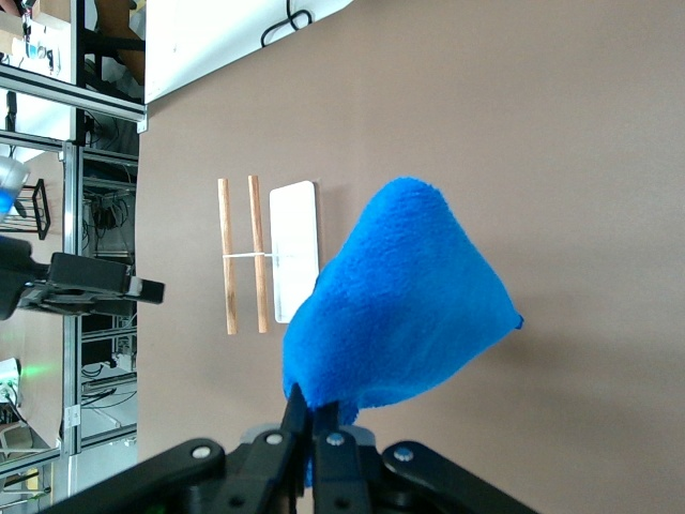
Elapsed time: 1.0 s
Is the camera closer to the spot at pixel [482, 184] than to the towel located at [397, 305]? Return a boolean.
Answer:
false
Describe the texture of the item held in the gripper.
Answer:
It has a soft, fuzzy texture.
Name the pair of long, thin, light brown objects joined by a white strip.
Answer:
They look like a pair of wooden sticks.
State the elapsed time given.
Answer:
The elapsed time is 1.0 s.
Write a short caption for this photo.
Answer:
A robot gripper holds a blue cloth above a brown surface.
